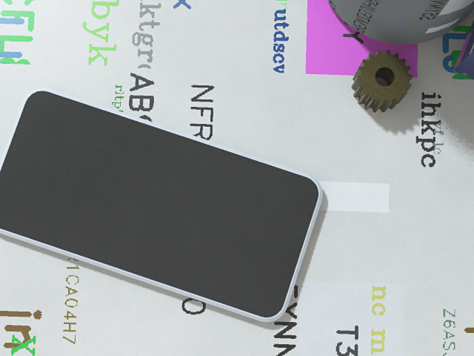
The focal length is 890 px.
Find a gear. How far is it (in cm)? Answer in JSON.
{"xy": [389, 74], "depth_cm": 40.2}
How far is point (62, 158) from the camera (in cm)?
40.2
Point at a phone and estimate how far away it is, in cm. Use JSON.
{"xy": [156, 204], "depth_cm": 39.9}
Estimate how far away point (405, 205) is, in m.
0.407
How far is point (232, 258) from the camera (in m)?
0.396
